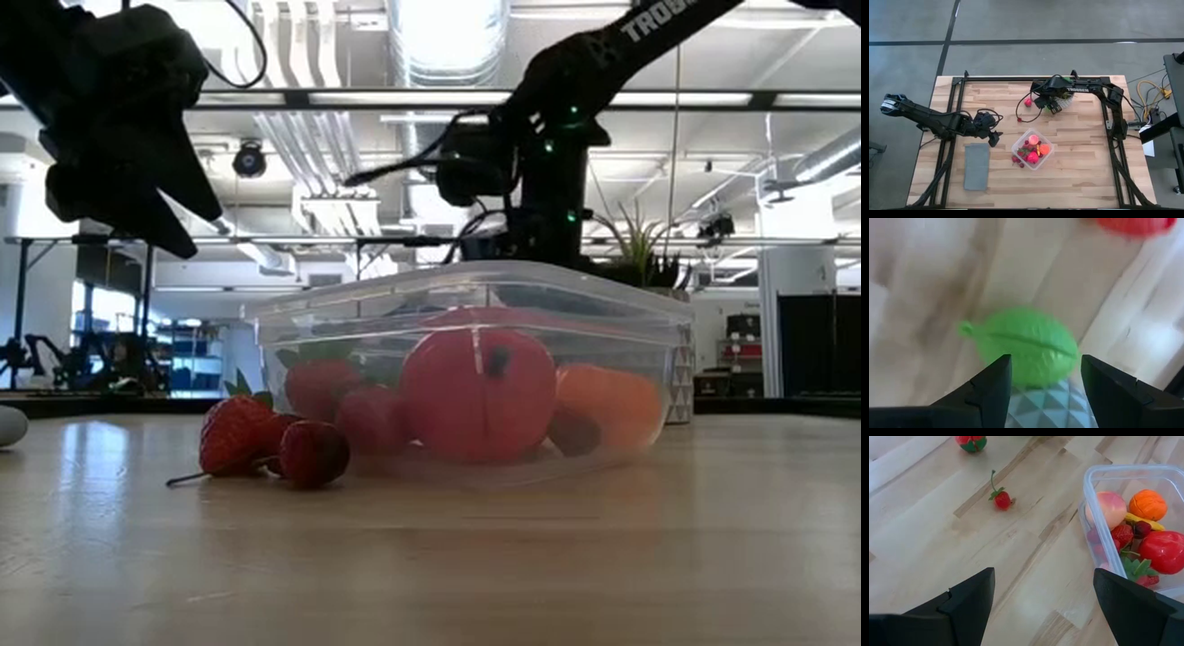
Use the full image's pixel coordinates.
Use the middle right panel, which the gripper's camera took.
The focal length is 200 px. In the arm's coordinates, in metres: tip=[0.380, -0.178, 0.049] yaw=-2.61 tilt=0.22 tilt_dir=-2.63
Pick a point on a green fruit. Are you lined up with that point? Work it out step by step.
Green fruit: at (1024, 354)
Spot straight below the gripper: (1044, 350)
Offset right in the picture ≈ -0.012 m
Offset up in the picture ≈ -0.002 m
Picture right, in the arm's axes = (cos(yaw), sin(yaw)) = (cos(-2.61), sin(-2.61)) = (-0.862, -0.507)
Picture up, in the arm's axes = (-sin(yaw), cos(yaw)) = (0.507, -0.862)
Move = offset right * picture right + offset up * picture up = -0.012 * (-0.862, -0.507) + (-0.002) * (0.507, -0.862) = (0.009, 0.008) m
New position = tip + move = (0.380, -0.178) + (0.009, 0.008) = (0.389, -0.170) m
Length of the move = sqrt(0.009^2 + 0.008^2) = 0.012 m
Lined up (within 0.02 m)? 0.012 < 0.02, so yes
